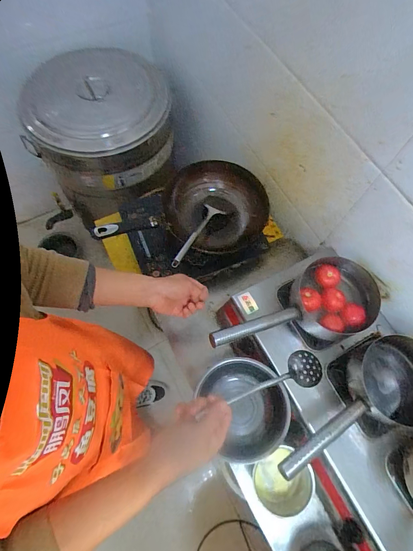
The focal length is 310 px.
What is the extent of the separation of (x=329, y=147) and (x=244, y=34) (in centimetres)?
31.6

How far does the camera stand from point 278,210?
97.8cm

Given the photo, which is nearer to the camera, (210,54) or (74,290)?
(74,290)

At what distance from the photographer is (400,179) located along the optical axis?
0.573 meters

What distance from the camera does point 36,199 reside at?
152.1 centimetres

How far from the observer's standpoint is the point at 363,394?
2.052 ft

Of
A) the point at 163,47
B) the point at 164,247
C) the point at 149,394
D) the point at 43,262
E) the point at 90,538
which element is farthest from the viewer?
the point at 149,394

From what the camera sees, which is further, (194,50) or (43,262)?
(194,50)

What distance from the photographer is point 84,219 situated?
1.394 m

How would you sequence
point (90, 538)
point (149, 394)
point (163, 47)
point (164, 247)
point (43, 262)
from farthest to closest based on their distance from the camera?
point (149, 394) → point (163, 47) → point (164, 247) → point (43, 262) → point (90, 538)

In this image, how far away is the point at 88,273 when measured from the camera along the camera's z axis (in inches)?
20.68

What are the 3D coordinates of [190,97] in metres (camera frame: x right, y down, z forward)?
(-0.055, -0.609, 1.047)

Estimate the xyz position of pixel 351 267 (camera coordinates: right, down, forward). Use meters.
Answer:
(0.329, -0.017, 0.695)

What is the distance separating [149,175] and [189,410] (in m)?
0.901

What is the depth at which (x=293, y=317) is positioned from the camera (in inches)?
26.43

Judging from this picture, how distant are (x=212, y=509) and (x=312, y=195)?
136.9 centimetres

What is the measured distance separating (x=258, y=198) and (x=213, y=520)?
1352mm

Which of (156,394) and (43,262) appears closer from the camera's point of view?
(43,262)

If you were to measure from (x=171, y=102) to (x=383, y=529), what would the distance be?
1.306m

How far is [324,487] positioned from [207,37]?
113.7 centimetres

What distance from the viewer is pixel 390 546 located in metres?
0.612

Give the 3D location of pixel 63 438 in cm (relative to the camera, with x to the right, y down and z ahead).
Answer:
(-17.6, 20.0, 37.7)

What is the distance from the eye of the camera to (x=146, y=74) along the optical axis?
1018 mm
